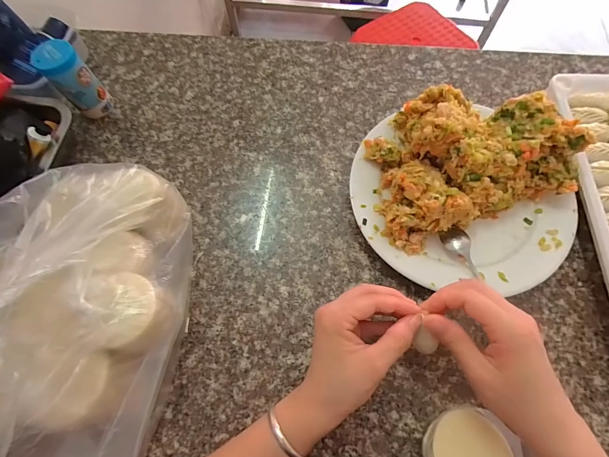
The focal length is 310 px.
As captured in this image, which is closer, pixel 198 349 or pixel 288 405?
pixel 288 405

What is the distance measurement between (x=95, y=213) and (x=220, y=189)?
145 mm

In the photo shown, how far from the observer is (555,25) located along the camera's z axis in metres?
1.660

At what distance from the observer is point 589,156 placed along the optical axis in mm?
359

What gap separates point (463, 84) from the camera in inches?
17.75

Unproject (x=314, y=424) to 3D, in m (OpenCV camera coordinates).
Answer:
(0.007, 0.152, 0.244)

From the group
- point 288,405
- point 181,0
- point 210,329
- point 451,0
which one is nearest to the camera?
point 288,405

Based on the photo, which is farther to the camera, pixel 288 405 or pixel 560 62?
pixel 560 62

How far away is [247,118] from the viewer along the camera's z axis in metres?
0.442

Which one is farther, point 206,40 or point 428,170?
point 206,40

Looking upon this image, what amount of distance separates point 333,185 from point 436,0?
5.644 feet

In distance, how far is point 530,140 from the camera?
31.5 cm

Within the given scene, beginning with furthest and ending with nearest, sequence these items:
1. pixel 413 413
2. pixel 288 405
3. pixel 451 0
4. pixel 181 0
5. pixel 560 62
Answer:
1. pixel 451 0
2. pixel 181 0
3. pixel 560 62
4. pixel 413 413
5. pixel 288 405

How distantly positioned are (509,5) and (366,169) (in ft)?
7.211

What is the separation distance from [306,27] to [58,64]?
1.383 meters

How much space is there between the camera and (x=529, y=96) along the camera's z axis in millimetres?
330

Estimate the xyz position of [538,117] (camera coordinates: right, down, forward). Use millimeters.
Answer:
(243, -115, 326)

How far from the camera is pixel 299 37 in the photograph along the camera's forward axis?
4.911ft

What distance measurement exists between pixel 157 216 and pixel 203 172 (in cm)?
10.6

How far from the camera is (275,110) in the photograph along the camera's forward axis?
0.445m

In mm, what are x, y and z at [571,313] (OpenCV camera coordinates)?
(286, 90, 335)

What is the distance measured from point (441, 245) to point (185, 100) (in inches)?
15.78

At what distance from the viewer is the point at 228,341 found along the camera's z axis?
339 millimetres
